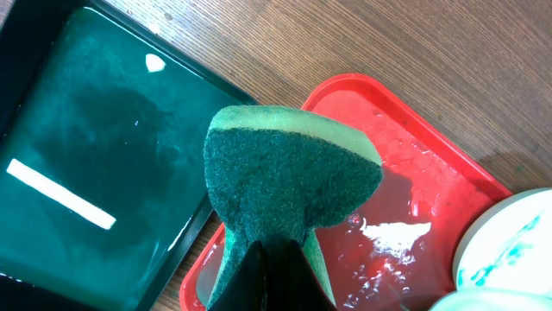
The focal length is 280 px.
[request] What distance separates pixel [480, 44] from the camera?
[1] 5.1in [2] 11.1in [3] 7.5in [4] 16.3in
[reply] 2
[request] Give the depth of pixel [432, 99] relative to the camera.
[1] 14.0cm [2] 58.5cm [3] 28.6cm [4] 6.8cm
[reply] 3
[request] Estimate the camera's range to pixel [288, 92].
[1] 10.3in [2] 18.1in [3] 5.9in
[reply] 1
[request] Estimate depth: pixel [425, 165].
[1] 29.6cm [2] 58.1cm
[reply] 1
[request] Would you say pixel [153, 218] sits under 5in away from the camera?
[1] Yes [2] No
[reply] 2
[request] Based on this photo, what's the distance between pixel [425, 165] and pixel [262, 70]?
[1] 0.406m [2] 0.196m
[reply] 2
